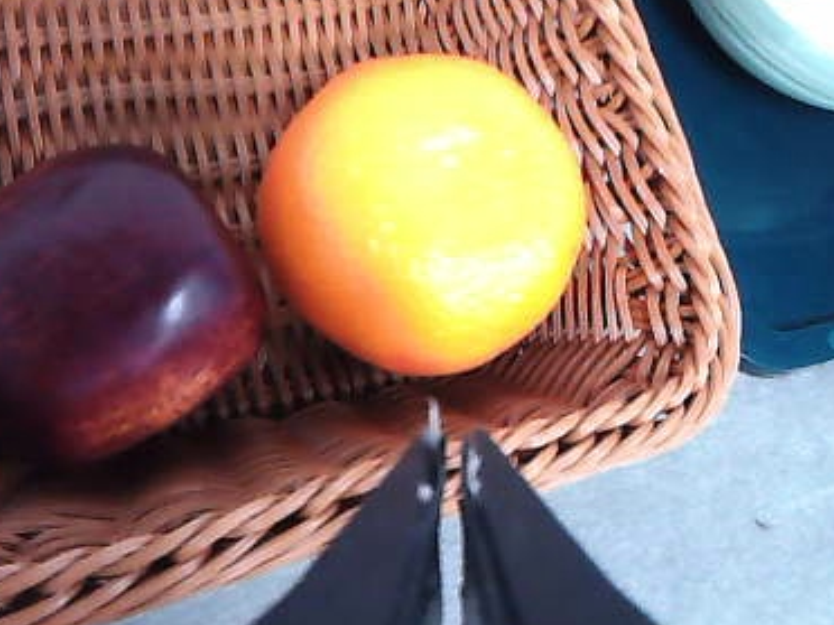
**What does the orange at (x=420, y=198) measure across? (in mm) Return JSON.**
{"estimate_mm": 72}

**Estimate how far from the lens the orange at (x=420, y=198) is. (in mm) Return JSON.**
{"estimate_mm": 220}

